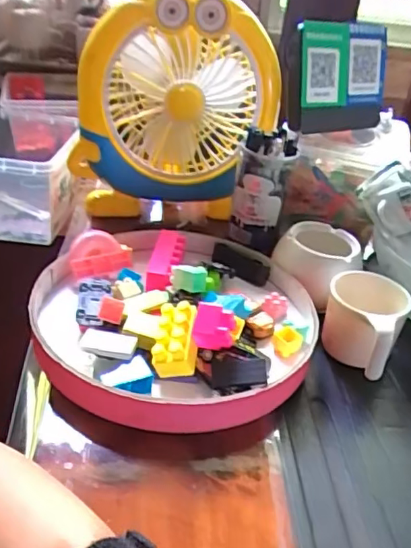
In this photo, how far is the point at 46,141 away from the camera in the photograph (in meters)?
0.868

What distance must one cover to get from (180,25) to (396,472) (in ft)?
1.603

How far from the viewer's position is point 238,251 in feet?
1.927

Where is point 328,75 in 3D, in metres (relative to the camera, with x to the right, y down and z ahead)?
(0.145, -0.233, 0.637)

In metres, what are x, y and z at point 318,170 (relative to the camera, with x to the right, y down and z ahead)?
(0.139, -0.127, 0.664)

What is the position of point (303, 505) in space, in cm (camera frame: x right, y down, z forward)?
(7.2, 17.0, 38.8)

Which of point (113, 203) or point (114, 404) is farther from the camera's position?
point (113, 203)

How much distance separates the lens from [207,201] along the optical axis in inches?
27.87

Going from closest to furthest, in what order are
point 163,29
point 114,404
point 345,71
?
point 114,404
point 163,29
point 345,71

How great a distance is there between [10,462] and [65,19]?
3.284 ft

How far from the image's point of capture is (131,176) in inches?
27.04

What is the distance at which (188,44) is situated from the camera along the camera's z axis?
0.625m

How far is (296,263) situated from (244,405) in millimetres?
205

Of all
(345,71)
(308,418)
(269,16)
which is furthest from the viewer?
(269,16)

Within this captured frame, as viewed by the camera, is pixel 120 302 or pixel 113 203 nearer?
pixel 120 302

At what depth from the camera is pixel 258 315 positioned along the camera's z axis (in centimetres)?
50.8

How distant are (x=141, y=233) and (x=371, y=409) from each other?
30.7 cm

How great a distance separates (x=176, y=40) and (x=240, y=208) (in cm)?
19.9

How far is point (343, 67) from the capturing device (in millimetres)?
646

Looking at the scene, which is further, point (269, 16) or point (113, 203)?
point (269, 16)

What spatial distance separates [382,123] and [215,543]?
0.583m

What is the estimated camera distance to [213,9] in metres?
0.586

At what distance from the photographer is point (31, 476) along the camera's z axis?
299mm
